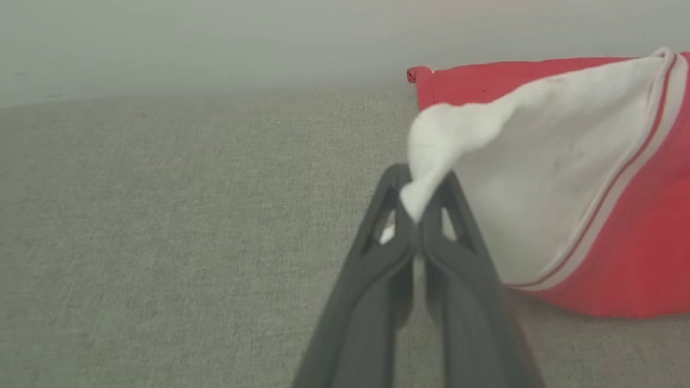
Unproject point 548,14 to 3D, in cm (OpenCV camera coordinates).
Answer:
(21.7, -19.4, 48.3)

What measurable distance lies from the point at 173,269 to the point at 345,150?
123 mm

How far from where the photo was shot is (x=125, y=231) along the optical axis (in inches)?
11.26

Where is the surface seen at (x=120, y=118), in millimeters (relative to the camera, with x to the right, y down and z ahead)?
(-160, -56, 380)

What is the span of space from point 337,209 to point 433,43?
304 mm

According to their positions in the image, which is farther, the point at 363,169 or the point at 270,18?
the point at 270,18

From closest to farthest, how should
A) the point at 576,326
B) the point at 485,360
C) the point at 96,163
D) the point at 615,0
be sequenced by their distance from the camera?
1. the point at 485,360
2. the point at 576,326
3. the point at 96,163
4. the point at 615,0

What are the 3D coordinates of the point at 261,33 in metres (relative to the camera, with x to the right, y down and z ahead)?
(-0.086, -0.166, 0.513)

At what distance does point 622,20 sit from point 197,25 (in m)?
0.455

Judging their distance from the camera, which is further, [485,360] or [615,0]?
[615,0]

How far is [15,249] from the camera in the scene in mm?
285

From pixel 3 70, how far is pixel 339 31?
1.155ft

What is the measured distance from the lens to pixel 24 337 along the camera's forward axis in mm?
244

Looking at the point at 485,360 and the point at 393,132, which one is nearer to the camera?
the point at 485,360

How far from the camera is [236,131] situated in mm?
353

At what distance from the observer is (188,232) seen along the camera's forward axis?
281 mm

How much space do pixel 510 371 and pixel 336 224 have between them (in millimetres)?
214

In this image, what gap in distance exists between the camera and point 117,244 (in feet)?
0.914

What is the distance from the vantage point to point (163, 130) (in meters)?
0.360

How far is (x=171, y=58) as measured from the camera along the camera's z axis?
1.766 ft

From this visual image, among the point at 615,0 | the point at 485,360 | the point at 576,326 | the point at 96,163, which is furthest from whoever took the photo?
the point at 615,0

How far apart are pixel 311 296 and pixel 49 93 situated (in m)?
0.473

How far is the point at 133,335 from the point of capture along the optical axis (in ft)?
0.783
